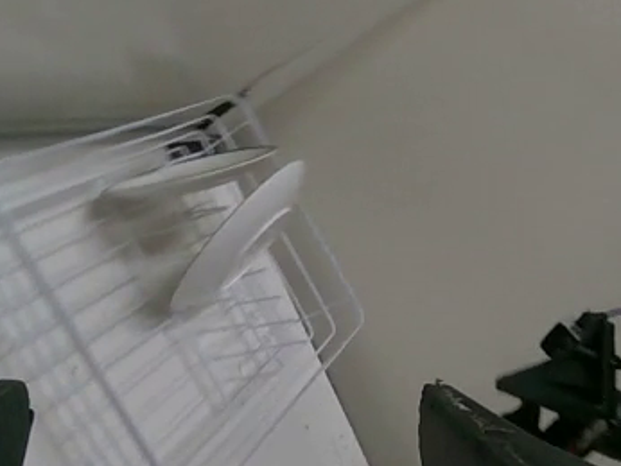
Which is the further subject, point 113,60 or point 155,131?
point 155,131

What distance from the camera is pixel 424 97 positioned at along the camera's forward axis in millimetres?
901

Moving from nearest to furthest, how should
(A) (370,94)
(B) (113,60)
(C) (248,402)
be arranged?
(B) (113,60)
(C) (248,402)
(A) (370,94)

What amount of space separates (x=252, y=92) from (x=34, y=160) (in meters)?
0.350

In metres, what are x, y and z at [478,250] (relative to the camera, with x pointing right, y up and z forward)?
(0.205, -0.023, 0.896)

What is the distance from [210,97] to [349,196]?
22.2 cm

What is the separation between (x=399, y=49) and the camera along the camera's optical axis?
905 mm

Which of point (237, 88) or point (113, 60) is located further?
point (237, 88)

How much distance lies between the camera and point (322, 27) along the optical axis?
85.5 cm

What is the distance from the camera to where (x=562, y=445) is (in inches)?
22.91

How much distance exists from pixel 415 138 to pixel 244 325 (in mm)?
316

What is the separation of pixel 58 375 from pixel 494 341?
0.547 meters

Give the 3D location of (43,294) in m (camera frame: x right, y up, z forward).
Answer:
(-0.244, -0.056, 0.625)

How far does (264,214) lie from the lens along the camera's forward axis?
664mm

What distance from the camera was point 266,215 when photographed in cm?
66.8

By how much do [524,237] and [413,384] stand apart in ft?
0.812

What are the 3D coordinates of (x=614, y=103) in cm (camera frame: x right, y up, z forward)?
(32.4, 13.7, 80.8)

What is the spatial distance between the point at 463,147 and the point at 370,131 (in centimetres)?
12.2

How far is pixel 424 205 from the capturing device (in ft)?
3.019

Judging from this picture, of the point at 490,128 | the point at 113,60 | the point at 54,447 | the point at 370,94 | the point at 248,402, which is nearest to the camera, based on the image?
the point at 54,447

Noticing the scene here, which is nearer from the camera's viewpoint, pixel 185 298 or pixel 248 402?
pixel 185 298

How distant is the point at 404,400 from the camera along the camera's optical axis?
0.970 m

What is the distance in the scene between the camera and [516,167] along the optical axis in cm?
86.3
